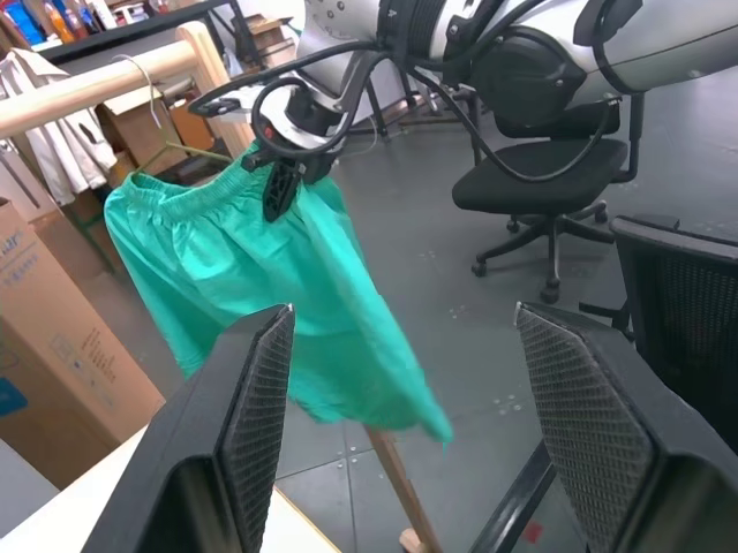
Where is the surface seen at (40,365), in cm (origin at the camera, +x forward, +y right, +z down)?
(100.7, -72.9, 19.2)

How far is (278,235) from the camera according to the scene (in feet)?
1.38

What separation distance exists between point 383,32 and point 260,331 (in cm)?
29.2

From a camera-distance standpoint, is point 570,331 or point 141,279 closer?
point 570,331

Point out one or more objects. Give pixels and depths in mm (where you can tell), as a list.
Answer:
- grey floor (461, 278)
- shorts (271, 294): 446 mm

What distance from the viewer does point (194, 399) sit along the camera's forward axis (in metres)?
0.07

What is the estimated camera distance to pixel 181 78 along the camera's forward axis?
0.53 m

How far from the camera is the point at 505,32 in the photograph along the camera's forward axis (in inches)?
11.32

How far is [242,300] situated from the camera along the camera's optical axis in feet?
1.45

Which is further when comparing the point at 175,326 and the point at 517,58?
the point at 175,326

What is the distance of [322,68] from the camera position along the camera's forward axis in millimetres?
343

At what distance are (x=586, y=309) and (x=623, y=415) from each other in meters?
0.72

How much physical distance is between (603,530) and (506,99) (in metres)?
0.30

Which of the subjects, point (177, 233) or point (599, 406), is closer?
point (599, 406)

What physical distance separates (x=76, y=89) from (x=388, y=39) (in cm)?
33.4

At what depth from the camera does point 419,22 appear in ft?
0.98

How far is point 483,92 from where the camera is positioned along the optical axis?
0.33 meters

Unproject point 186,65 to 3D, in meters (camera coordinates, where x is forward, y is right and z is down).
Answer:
(0.521, -0.209, -0.249)
